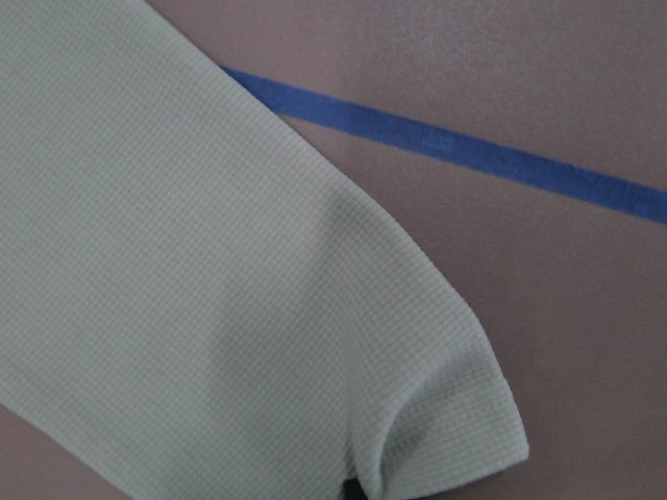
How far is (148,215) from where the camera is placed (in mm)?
161

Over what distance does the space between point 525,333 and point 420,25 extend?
10.6 centimetres

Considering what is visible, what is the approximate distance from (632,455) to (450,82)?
134mm

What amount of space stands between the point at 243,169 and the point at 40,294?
8.1 centimetres

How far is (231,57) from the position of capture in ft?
0.526

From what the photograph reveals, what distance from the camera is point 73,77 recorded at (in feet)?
0.532

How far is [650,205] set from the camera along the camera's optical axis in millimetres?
153

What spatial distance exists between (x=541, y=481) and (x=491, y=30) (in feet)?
0.482

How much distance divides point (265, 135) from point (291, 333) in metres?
0.066

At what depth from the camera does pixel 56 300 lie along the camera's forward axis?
0.162 metres

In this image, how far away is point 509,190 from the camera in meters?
0.156

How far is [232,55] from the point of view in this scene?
0.526 ft

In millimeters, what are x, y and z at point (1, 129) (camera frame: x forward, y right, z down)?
(163, -113, -40)

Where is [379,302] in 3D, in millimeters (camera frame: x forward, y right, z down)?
(150, 14, 17)

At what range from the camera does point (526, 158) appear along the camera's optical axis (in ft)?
0.509

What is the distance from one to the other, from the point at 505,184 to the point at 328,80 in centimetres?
6.7

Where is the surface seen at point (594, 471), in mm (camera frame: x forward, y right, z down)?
(155, 84, 72)

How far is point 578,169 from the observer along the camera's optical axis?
154 millimetres
